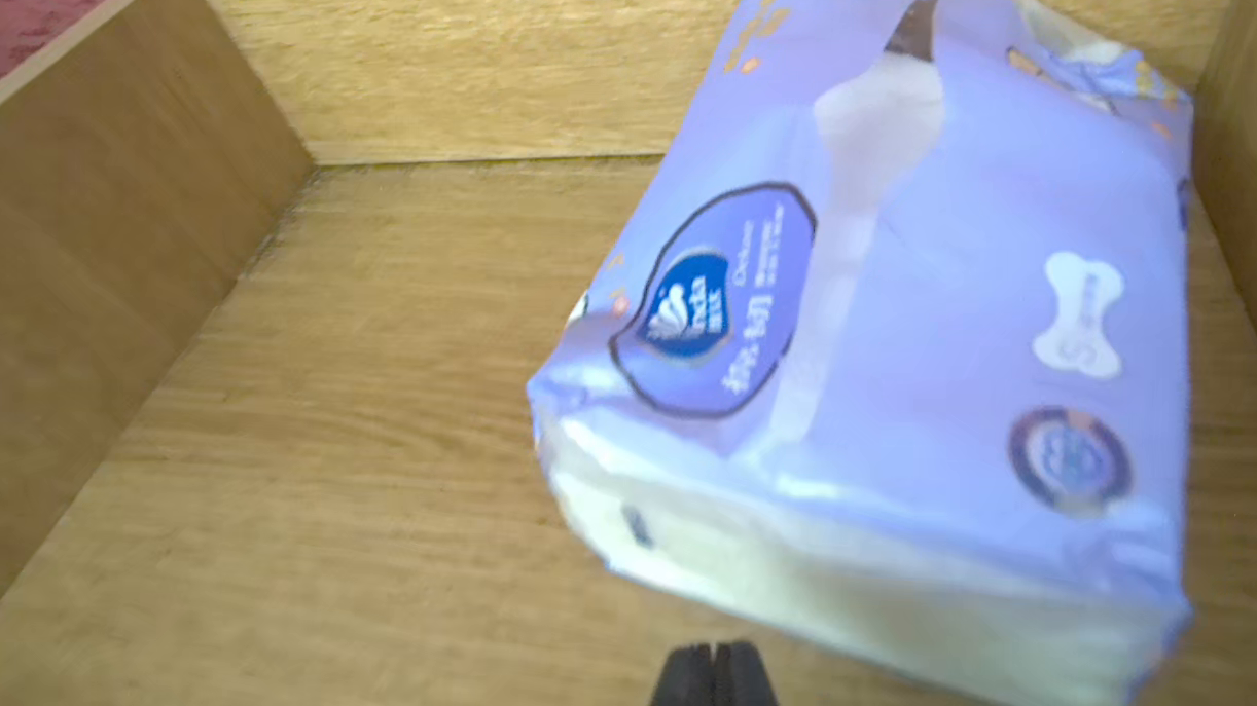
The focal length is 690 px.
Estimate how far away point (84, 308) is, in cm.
19.3
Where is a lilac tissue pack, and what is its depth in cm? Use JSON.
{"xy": [863, 379], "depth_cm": 10.4}
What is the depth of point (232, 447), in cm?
19.2
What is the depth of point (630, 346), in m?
0.123
